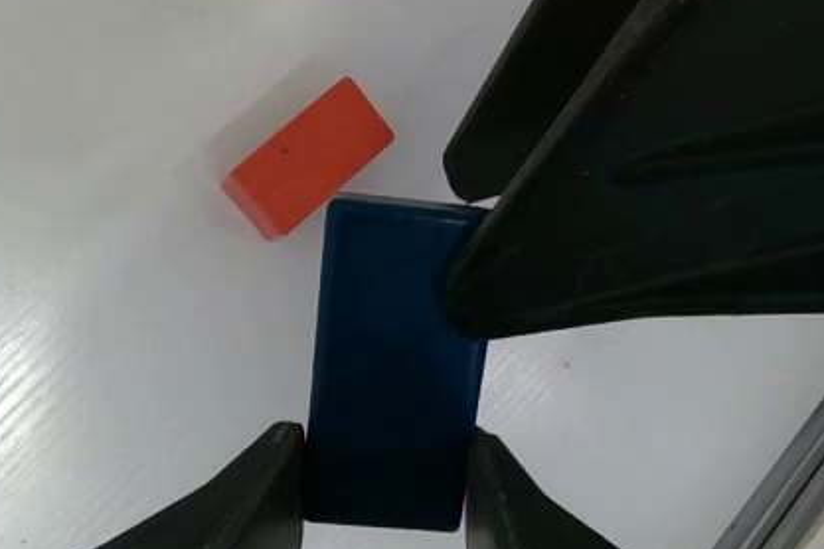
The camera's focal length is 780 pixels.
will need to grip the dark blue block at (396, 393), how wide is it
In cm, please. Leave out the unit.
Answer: 3.0
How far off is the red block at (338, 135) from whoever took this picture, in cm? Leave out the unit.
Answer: 28.9
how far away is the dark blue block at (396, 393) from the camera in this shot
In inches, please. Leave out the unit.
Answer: 5.4
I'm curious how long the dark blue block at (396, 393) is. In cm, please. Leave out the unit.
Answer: 6.0
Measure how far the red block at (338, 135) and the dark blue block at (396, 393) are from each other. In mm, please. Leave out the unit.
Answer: 178
